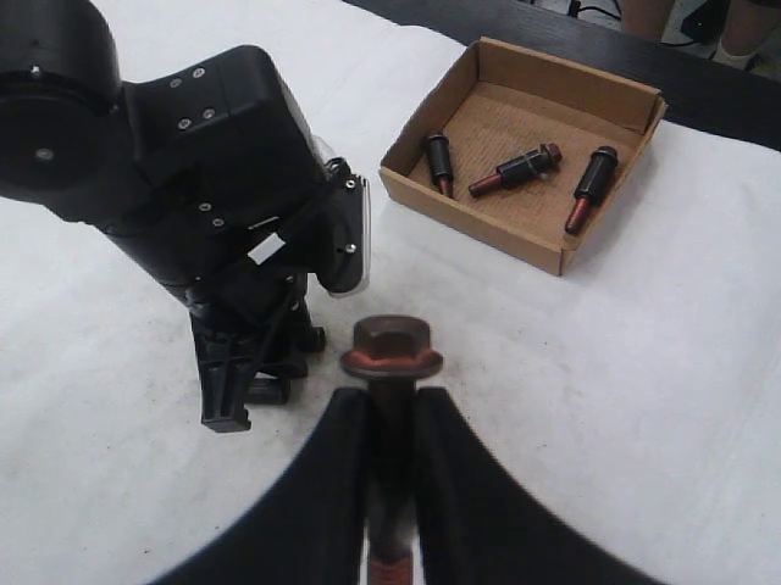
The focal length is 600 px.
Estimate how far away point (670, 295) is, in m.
0.41
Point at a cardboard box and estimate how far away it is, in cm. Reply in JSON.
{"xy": [508, 98], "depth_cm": 50.8}
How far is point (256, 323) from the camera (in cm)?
33.1
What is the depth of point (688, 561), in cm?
33.4
